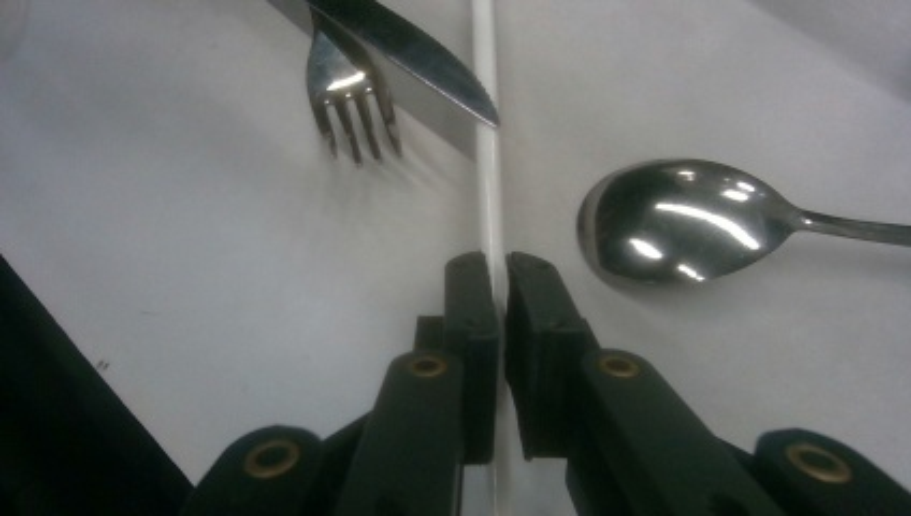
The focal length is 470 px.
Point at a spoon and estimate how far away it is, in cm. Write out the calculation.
Pixel: (682, 220)
Opposite edges: (579, 221), (854, 221)
Size in pixels = 854 - 579 = 275 px
True size: about 7.1 cm
Depth = focal length * true size / size in pixels = 470 * 7.1 / 275 = 12.1 cm
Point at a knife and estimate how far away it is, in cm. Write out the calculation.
Pixel: (409, 54)
Opposite edges: (400, 65), (422, 33)
Size in pixels = sqrt((422 - 400)^2 + (65 - 33)^2) = 39 px
True size: about 1.0 cm
Depth = focal length * true size / size in pixels = 470 * 1.0 / 39 = 12.1 cm
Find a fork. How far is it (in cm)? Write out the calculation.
Pixel: (346, 80)
Opposite edges: (308, 93), (381, 75)
Size in pixels = sqrt((381 - 308)^2 + (93 - 75)^2) = 75 px
True size: about 2.4 cm
Depth = focal length * true size / size in pixels = 470 * 2.4 / 75 = 15.0 cm
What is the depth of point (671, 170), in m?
0.129
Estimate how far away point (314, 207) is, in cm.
13.7
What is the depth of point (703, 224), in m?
0.124
